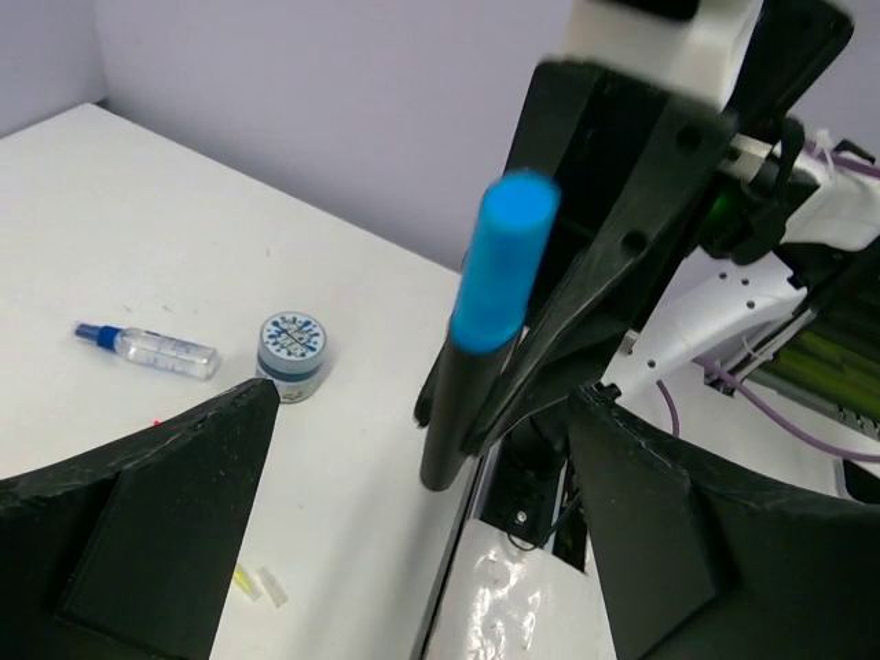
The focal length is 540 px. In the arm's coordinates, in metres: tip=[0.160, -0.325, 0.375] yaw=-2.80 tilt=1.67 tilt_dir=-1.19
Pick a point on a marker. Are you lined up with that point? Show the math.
Marker: at (484, 323)
Going straight down, the gripper lands at: (418, 395)
Gap right in the image ≈ 0.006 m
Gap up in the image ≈ -0.005 m (measured parallel to the ground, though from here the point appears above the landing spot)
Image right, in the arm's axes = (cos(yaw), sin(yaw)) = (cos(-2.80), sin(-2.80)) = (-0.942, -0.335)
Image up, in the arm's axes = (-sin(yaw), cos(yaw)) = (0.335, -0.942)
Move = gap right × image right + gap up × image up = 0.006 × (-0.942, -0.335) + (-0.005) × (0.335, -0.942) = (-0.007, 0.003) m
Target = tip + move = (0.160, -0.325) + (-0.007, 0.003) = (0.153, -0.322) m
Length of the move = √((-0.007)² + 0.003²) = 0.008 m
Lined up (within 0.02 m)? 0.008 < 0.02, so yes
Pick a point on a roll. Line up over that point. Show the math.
Roll: at (292, 355)
Going straight down, the gripper lands at: (418, 395)
Gap right in the image ≈ -0.056 m
Gap up in the image ≈ 0.250 m
Image right, in the arm's axes = (cos(yaw), sin(yaw)) = (cos(-2.80), sin(-2.80)) = (-0.942, -0.335)
Image up, in the arm's axes = (-sin(yaw), cos(yaw)) = (0.335, -0.942)
Move = gap right × image right + gap up × image up = -0.056 × (-0.942, -0.335) + 0.250 × (0.335, -0.942) = (0.137, -0.217) m
Target = tip + move = (0.160, -0.325) + (0.137, -0.217) = (0.297, -0.542) m
Length of the move = √(0.137² + (-0.217)²) = 0.257 m
Lined up before the move (within 0.02 m)? 0.257 ≥ 0.02, so no
